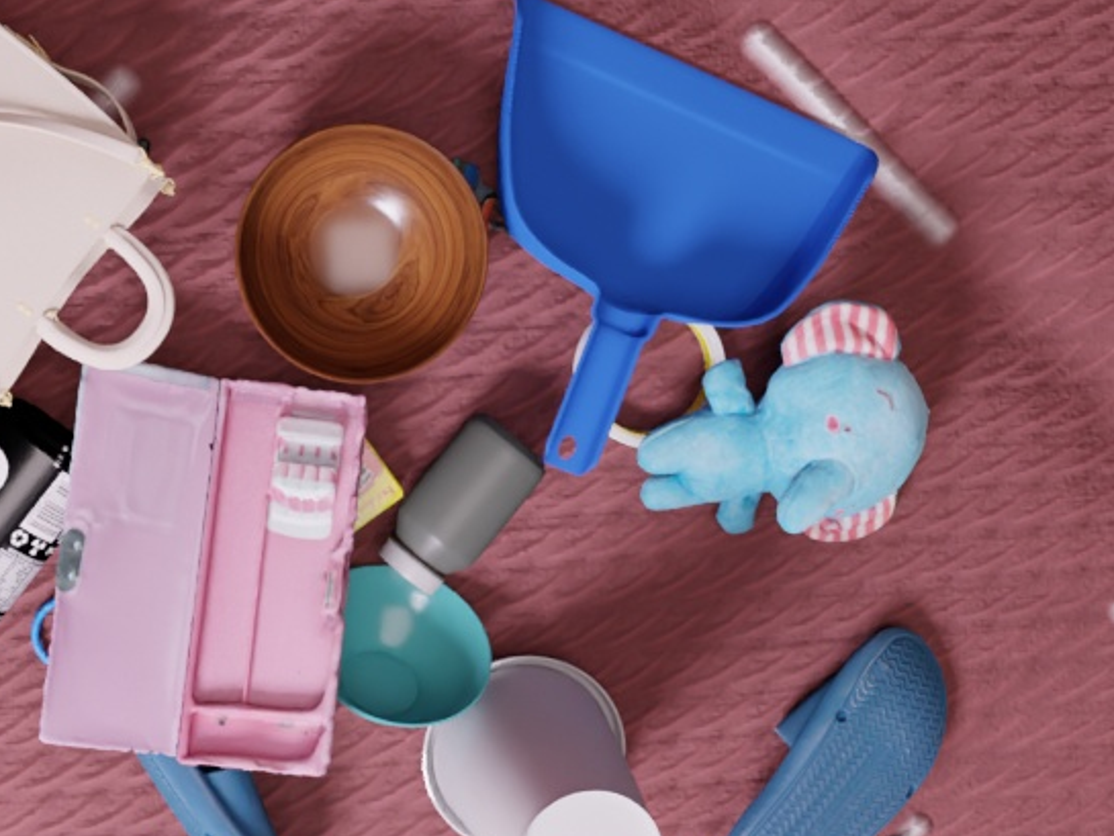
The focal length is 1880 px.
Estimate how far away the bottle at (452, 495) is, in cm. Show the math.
Edge pixels: (515, 437), (402, 576)
Physical span ~ 11.1 cm
Apparent span = sqrt((515 - 402)**2 + (576 - 437)**2) = 179 px
Distance from the camera = focal length * physical span / apparent span = 1880 * 11.1 / 179 = 116.6 cm
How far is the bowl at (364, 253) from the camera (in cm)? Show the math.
Edge pixels: (364, 123), (364, 385)
Physical span ~ 15.5 cm
Apparent span = 385 - 123 = 262 px
Distance from the camera = focal length * physical span / apparent span = 1880 * 15.5 / 262 = 111.2 cm
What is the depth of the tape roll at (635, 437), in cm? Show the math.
Edge pixels: (571, 361), (724, 361)
Physical span ~ 9.6 cm
Apparent span = 724 - 571 = 153 px
Distance from the camera = focal length * physical span / apparent span = 1880 * 9.6 / 153 = 118.0 cm
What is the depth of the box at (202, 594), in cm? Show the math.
Edge pixels: (228, 379), (183, 763)
Physical span ~ 22.8 cm
Apparent span = sqrt((228 - 183)**2 + (763 - 379)**2) = 387 px
Distance from the camera = focal length * physical span / apparent span = 1880 * 22.8 / 387 = 110.8 cm
